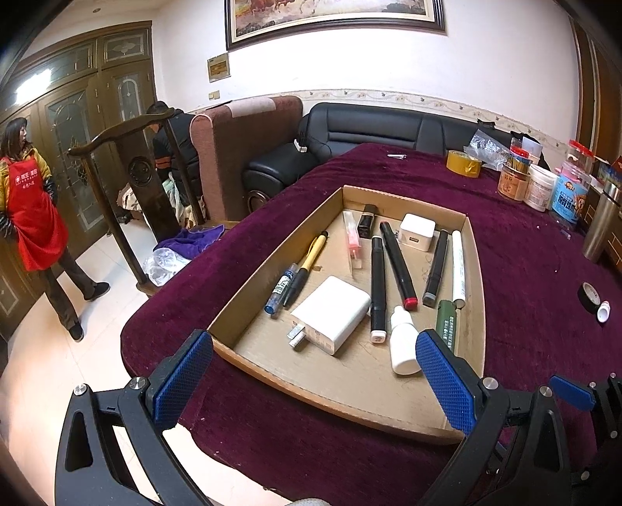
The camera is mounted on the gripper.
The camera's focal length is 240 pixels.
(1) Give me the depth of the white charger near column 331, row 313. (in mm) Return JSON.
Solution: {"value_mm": 185}
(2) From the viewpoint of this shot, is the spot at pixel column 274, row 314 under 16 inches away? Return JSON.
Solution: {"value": true}
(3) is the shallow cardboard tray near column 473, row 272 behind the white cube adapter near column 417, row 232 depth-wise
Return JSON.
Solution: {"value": false}
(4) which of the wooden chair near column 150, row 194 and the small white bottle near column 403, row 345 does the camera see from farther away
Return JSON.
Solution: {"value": "wooden chair"}
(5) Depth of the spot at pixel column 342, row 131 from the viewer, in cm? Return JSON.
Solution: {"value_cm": 143.7}
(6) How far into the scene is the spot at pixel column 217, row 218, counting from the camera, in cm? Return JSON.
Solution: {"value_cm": 139.4}
